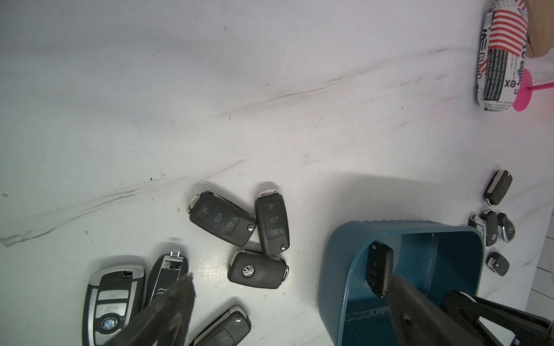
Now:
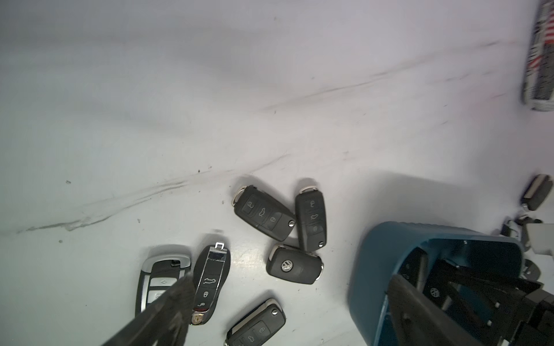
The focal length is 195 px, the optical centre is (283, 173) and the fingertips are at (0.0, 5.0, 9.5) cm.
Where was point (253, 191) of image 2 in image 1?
[208, 197]
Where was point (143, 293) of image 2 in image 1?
[91, 308]
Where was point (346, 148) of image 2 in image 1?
[306, 151]
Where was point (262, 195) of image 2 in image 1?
[219, 200]
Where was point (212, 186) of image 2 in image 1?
[166, 194]
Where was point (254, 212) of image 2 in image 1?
[209, 218]
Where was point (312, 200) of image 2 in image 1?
[271, 204]
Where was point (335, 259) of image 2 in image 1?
[302, 262]
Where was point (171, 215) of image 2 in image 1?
[122, 225]
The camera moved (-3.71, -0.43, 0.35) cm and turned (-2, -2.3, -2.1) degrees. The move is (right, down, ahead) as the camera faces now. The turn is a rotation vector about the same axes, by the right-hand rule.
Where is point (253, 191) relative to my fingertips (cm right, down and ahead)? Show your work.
Same point in image 1: (208, 197)
Lens distortion: small
With the camera's turn undone = (208, 197) rotated by (2, 2.3, 2.1) degrees = (216, 187)
Parallax in x = 216 - 253 = -37 px
Pixels from centre = 216 - 283 = -67 px
Depth = (focal length * move right - pixels from centre * move ahead) / parallax = (195 * (-3.71) - (-67) * 0.35) / (-37) = (-723.45 - (-23.45)) / (-37) = -700 / (-37) = 18.9 cm
Right of the camera = (x - centre x) * depth / focal length = (253 - 283) * 18.9 / 195 = -2.9 cm
Down from the camera = (y - centre y) * depth / focal length = (191 - 173) * 18.9 / 195 = 1.7 cm
From the fingertips = (right, down, depth) - fingertips = (-2.9, 1.7, 18.9) - (0.0, 5.0, 9.5) = (-2.9, -3.3, 9.4) cm
Is that point where the fingertips would close? no
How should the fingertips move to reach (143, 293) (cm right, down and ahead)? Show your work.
Same point in image 1: (91, 308)
Lens distortion: small
With the camera's turn undone = (91, 308) rotated by (2, 2.3, 2.1) degrees = (105, 287)
Parallax in x = 105 - 143 = -38 px
Pixels from centre = 105 - 283 = -178 px
Depth = (focal length * move right - pixels from centre * move ahead) / parallax = (195 * (-3.71) - (-178) * 0.35) / (-38) = (-723.45 - (-62.3)) / (-38) = -661.15 / (-38) = 17.4 cm
Right of the camera ≈ -12.6 cm
Down from the camera ≈ 10.1 cm
From the fingertips = (right, down, depth) - fingertips = (-12.6, 10.1, 17.4) - (0.0, 5.0, 9.5) = (-12.6, 5.1, 7.9) cm
Is that point where the fingertips would close? no
